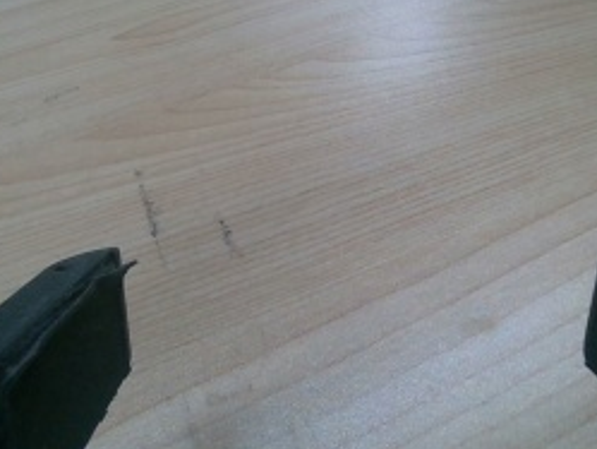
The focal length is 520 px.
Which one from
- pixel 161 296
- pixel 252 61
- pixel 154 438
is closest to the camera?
pixel 154 438

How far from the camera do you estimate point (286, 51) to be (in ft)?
0.71

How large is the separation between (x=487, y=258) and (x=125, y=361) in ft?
0.36

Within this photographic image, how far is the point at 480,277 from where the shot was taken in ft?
0.50

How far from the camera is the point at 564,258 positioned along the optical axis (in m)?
0.15

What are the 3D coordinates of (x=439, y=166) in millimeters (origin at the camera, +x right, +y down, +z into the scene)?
(48, -19, 177)

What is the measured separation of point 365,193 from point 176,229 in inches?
2.47

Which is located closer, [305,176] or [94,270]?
[94,270]

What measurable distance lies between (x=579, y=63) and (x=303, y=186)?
123 millimetres

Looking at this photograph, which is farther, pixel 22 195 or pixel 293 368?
pixel 22 195

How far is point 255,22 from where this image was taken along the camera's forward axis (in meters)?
0.23

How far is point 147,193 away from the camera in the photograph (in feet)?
0.58

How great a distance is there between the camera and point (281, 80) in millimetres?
206

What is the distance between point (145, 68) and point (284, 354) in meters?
0.14

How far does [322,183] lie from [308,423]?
0.08 metres

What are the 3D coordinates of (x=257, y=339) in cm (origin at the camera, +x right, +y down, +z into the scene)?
(-1.1, 3.2, 14.4)

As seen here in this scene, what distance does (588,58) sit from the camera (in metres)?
0.21

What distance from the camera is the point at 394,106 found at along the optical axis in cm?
19.5

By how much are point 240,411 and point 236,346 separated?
0.059ft

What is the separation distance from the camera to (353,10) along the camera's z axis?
0.23 metres

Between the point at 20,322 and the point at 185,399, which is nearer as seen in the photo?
the point at 20,322

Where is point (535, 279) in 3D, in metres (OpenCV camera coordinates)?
(0.069, 0.016, 0.151)

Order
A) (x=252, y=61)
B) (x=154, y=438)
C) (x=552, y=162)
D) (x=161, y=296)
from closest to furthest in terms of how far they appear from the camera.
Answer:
(x=154, y=438), (x=161, y=296), (x=552, y=162), (x=252, y=61)
